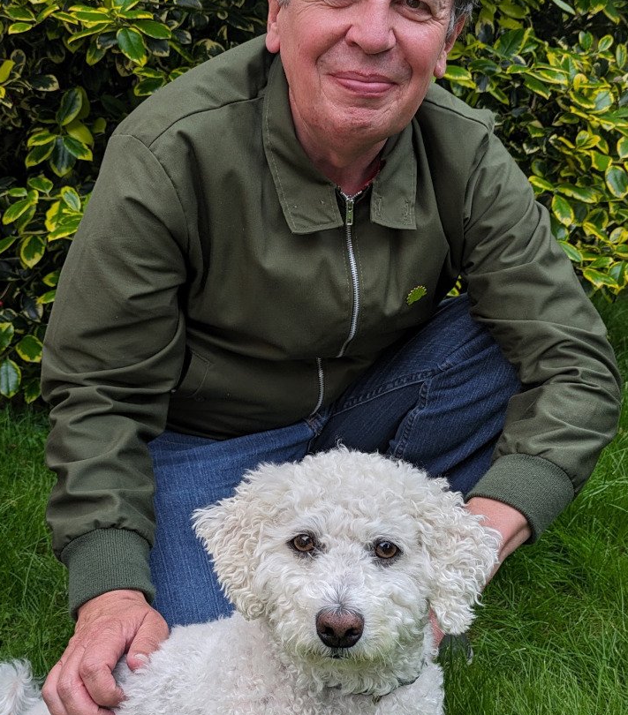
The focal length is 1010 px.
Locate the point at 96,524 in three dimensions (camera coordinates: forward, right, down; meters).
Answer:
(2.12, -0.46, 0.36)

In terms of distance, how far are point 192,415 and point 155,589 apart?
1.86 feet

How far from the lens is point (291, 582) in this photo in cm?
161

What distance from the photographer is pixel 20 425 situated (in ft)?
12.3

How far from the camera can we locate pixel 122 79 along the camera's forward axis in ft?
12.3

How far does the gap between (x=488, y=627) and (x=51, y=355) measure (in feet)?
4.47

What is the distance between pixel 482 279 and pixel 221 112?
77cm

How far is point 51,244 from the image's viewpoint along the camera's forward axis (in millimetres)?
3722

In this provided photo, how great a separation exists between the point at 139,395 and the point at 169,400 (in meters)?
0.22

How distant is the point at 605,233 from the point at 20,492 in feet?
7.63

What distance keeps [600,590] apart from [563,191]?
61.1 inches

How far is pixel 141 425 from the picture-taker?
2.36m

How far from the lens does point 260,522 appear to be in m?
1.73

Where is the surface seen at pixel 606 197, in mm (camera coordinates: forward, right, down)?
(3834, 1085, -591)

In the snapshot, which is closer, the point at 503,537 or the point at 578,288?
the point at 503,537

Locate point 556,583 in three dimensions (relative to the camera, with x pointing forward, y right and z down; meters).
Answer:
(2.92, 0.71, 0.66)

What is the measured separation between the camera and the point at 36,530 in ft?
9.98

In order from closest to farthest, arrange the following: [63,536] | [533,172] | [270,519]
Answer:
[270,519] → [63,536] → [533,172]

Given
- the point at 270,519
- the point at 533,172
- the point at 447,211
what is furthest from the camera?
the point at 533,172

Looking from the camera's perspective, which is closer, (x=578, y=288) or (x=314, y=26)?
(x=314, y=26)

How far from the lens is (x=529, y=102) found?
3.94 meters

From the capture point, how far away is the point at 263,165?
8.02 ft
